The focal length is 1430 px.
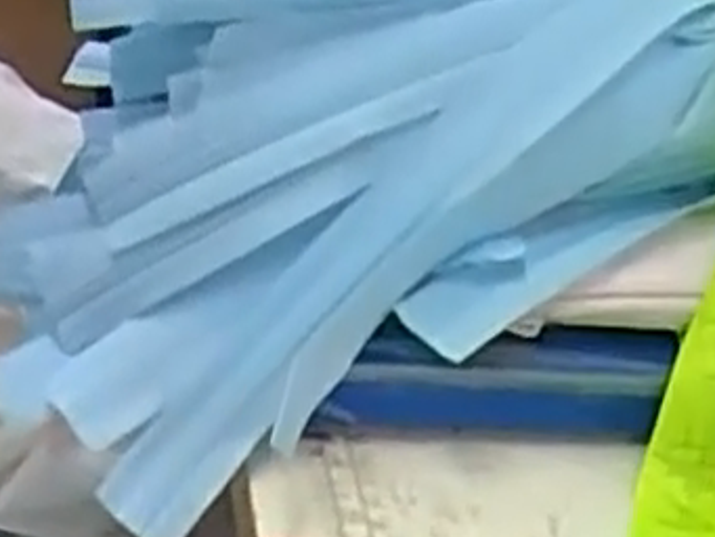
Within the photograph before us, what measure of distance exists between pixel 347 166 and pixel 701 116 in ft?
0.463

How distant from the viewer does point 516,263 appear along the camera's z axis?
49.4cm

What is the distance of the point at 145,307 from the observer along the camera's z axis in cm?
47.1

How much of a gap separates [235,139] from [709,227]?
180 millimetres

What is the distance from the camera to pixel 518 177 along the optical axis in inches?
19.46

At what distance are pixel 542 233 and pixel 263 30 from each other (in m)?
0.122

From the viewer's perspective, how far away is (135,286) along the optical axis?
46.8 cm

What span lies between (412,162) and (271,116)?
5.1cm

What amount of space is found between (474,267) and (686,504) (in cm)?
10.7

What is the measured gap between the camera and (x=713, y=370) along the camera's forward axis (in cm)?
49.8

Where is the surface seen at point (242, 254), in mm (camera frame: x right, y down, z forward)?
(-38, -5, 474)

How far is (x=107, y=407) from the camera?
0.468 m

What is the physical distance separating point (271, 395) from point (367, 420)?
0.138ft

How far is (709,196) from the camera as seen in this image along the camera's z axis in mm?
546

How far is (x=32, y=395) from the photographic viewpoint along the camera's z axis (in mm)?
474

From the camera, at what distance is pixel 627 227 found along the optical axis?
0.518 metres

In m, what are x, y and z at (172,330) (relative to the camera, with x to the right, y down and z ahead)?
(-0.061, 0.020, 0.471)

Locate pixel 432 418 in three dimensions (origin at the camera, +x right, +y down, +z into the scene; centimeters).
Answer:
(2.6, 5.2, 50.0)
